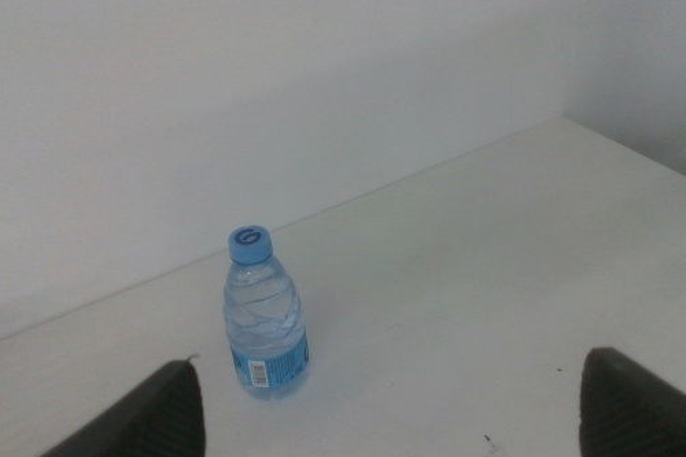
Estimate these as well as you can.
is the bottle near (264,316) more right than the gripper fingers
No
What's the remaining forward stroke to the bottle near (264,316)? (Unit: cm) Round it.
33cm
